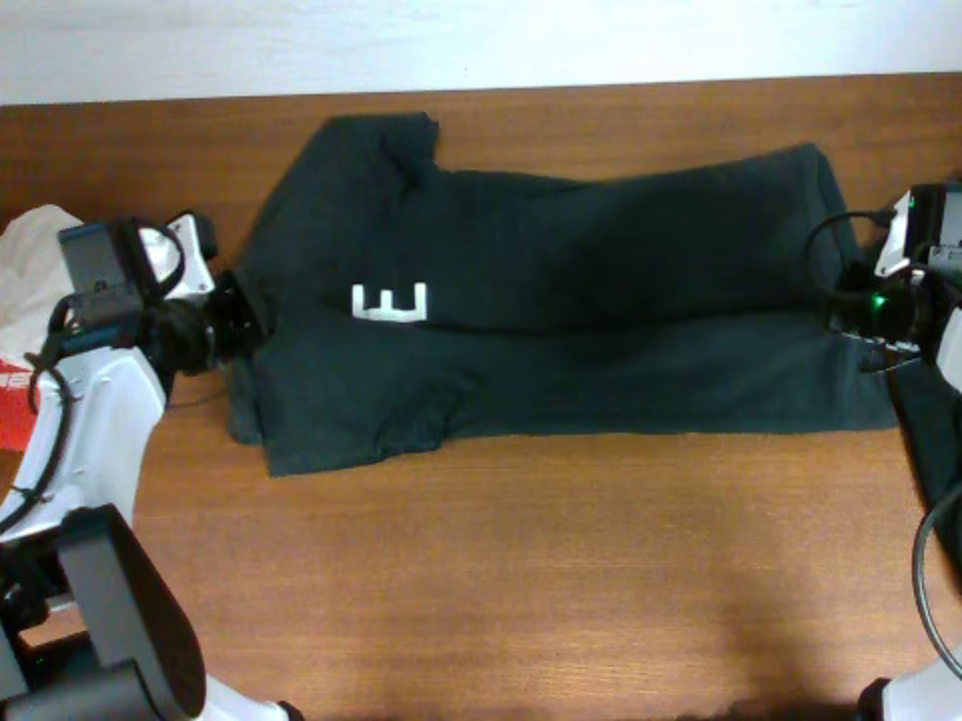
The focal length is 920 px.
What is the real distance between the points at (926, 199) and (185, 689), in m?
0.619
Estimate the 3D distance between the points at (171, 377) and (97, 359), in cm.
7.4
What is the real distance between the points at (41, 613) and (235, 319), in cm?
34.5
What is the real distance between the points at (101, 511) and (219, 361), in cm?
35.9
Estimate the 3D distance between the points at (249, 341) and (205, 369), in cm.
5.7
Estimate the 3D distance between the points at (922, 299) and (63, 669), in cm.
58.1
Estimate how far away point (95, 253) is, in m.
0.669
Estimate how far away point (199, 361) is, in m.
0.759
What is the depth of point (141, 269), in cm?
70.1
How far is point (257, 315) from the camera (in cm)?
77.8
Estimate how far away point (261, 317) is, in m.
0.782
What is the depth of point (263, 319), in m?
0.783
